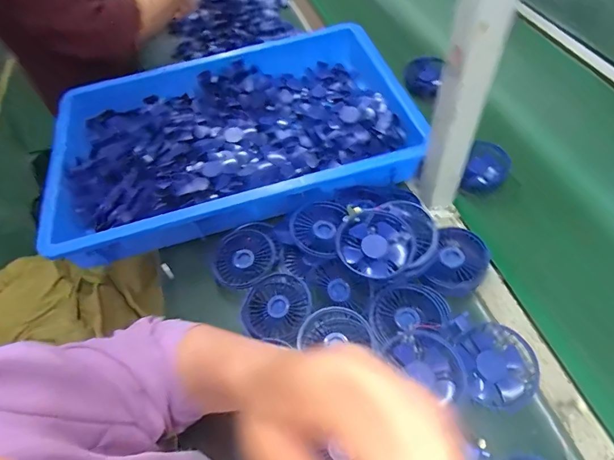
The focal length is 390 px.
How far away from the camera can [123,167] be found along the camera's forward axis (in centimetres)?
60.0

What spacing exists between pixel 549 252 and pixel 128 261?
32.08 inches

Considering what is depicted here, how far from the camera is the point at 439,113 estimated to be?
46.9 centimetres

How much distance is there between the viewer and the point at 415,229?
474 millimetres

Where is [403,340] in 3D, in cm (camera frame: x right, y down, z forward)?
(10.4, 11.9, 42.5)

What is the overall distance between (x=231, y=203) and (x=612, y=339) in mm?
606

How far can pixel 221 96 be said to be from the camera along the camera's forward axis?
727mm

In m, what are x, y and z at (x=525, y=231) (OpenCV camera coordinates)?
(0.366, 0.003, 0.660)

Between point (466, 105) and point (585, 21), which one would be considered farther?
point (585, 21)

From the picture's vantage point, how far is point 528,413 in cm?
40.6

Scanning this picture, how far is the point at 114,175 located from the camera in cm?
60.8

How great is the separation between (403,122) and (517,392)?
392mm

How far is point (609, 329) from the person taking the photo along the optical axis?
23.73 inches

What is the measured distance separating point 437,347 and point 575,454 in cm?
15.7

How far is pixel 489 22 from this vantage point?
0.36 meters

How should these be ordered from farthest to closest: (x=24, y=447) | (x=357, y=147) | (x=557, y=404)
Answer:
(x=357, y=147), (x=557, y=404), (x=24, y=447)

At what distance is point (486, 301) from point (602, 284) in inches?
10.15

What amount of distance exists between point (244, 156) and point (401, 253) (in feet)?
1.00

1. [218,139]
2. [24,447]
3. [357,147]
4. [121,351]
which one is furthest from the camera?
[218,139]

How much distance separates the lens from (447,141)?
0.47 meters

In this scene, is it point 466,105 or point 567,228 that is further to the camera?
point 567,228

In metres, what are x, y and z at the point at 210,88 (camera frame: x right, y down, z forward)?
(-0.177, -0.261, 0.724)
